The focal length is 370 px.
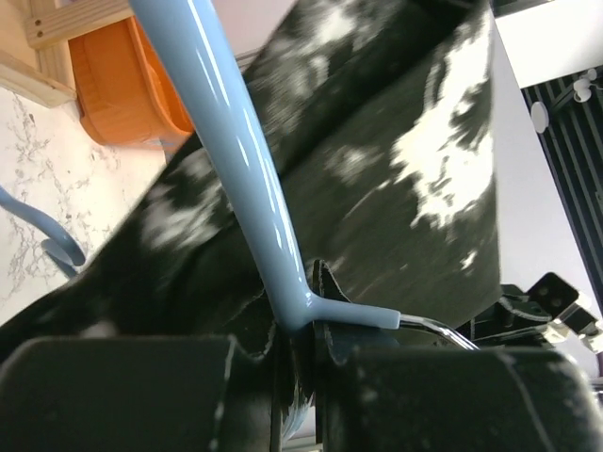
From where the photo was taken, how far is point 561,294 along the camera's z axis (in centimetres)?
35.7

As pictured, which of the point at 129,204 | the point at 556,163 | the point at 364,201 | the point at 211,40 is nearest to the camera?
the point at 211,40

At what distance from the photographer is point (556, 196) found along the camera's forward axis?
870 millimetres

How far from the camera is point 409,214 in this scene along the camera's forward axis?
203 millimetres

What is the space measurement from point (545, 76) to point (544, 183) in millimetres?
2013

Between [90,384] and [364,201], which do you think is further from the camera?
[364,201]

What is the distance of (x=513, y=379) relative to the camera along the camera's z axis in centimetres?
3.1

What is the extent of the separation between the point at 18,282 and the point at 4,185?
5.33 inches

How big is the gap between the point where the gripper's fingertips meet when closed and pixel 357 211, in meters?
0.052

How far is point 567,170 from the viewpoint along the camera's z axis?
2.525 meters

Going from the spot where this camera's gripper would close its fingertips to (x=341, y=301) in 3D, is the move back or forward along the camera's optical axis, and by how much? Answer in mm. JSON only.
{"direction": "back", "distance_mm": 53}

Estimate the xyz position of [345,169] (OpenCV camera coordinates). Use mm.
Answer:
(18, -27, 170)

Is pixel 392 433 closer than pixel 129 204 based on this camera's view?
Yes

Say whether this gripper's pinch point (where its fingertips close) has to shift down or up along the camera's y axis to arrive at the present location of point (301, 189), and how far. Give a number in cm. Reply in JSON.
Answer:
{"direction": "up", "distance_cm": 3.5}

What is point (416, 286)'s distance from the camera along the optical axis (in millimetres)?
233

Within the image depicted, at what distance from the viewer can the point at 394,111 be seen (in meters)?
0.168

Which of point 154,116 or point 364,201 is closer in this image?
point 364,201

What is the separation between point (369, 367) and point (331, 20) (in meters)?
0.149

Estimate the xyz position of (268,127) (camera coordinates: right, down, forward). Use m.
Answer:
(-0.016, -0.040, 0.148)

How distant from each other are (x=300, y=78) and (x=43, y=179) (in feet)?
1.929

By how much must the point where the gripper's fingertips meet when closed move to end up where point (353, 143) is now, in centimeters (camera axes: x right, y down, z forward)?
(2.3, -5.6, 1.7)

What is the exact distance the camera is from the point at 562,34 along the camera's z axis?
2.038m

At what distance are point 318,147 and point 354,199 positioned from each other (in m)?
0.034

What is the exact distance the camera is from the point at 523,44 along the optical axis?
2081 mm

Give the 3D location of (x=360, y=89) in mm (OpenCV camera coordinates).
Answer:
(23, -60, 161)

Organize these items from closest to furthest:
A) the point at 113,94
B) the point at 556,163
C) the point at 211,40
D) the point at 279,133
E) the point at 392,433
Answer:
the point at 392,433, the point at 211,40, the point at 279,133, the point at 113,94, the point at 556,163
